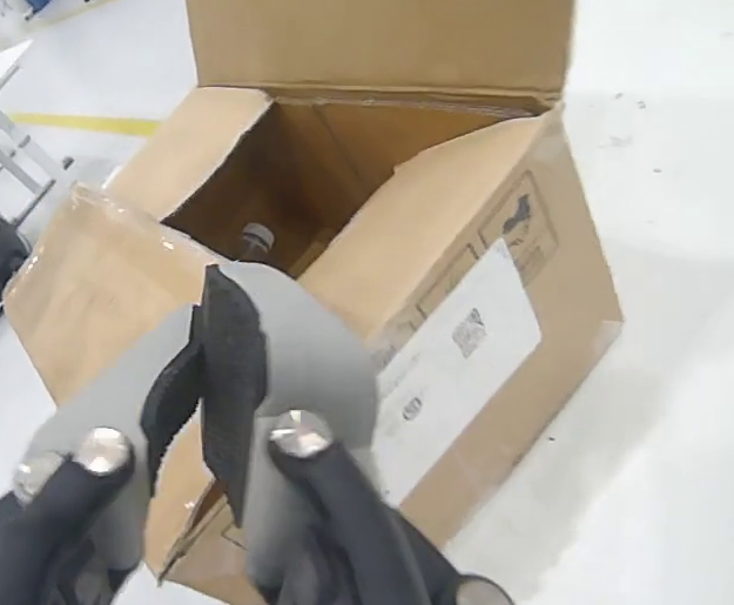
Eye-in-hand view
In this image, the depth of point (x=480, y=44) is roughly 267 mm.
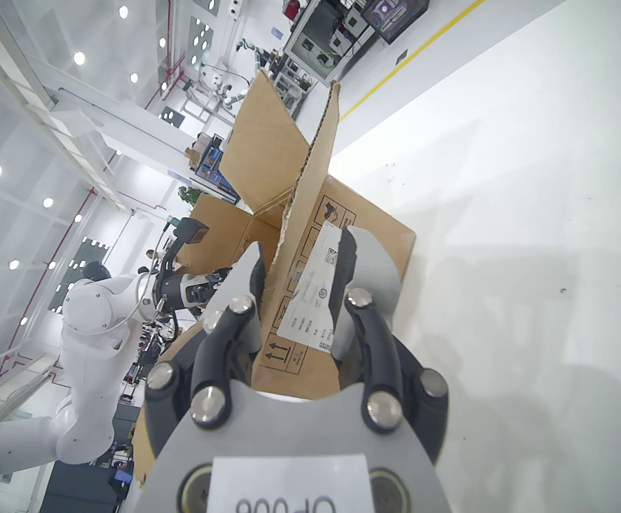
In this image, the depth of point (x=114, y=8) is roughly 3916 mm.
